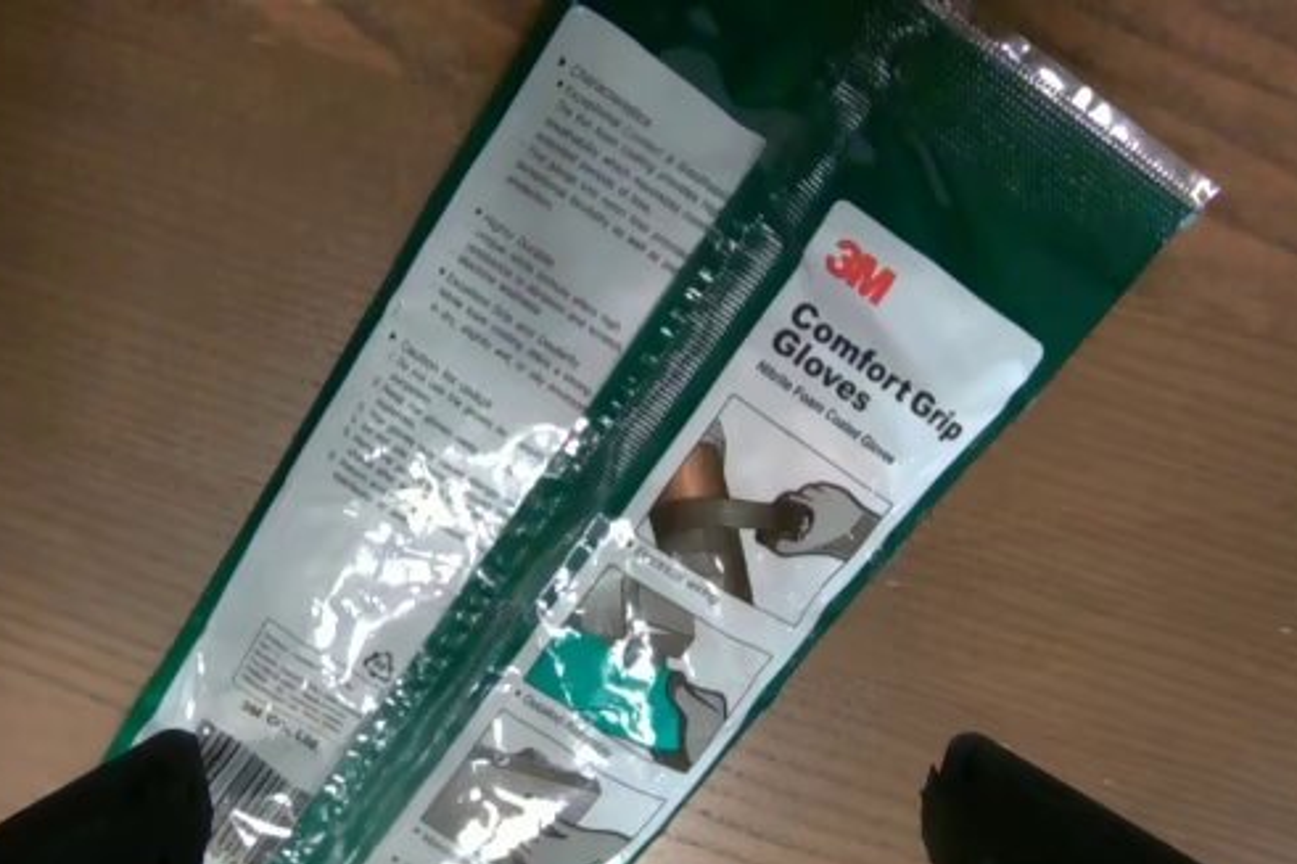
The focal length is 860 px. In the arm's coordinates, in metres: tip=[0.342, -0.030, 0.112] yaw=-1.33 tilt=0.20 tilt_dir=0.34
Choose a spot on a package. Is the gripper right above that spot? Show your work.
Package: pixel (799, 215)
Spot straight below the gripper: (567, 510)
Error right in the picture ≈ 0.048 m
Error up in the picture ≈ 0.065 m
Picture right, in the arm's axes = (cos(yaw), sin(yaw)) = (cos(-1.33), sin(-1.33)) = (0.238, -0.971)
Picture up, in the arm's axes = (-sin(yaw), cos(yaw)) = (0.971, 0.238)
Move = error right × picture right + error up × picture up = 0.048 × (0.238, -0.971) + 0.065 × (0.971, 0.238) = (0.075, -0.031) m
Target = tip + move = (0.342, -0.030) + (0.075, -0.031) = (0.417, -0.061) m
Distance to move = √(0.075² + (-0.031)²) = 0.081 m
Lined up (within 0.02 m)? 0.081 ≥ 0.02, so no
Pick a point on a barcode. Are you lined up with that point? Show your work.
Barcode: pixel (257, 801)
Spot straight below the gripper: (567, 510)
Error right in the picture ≈ -0.079 m
Error up in the picture ≈ -0.084 m
Picture right, in the arm's axes = (cos(yaw), sin(yaw)) = (cos(-1.33), sin(-1.33)) = (0.238, -0.971)
Picture up, in the arm's axes = (-sin(yaw), cos(yaw)) = (0.971, 0.238)
Move = error right × picture right + error up × picture up = -0.079 × (0.238, -0.971) + (-0.084) × (0.971, 0.238) = (-0.100, 0.057) m
Target = tip + move = (0.342, -0.030) + (-0.100, 0.057) = (0.242, 0.027) m
Distance to move = √((-0.100)² + 0.057²) = 0.115 m
Lined up (within 0.02 m)? 0.115 ≥ 0.02, so no
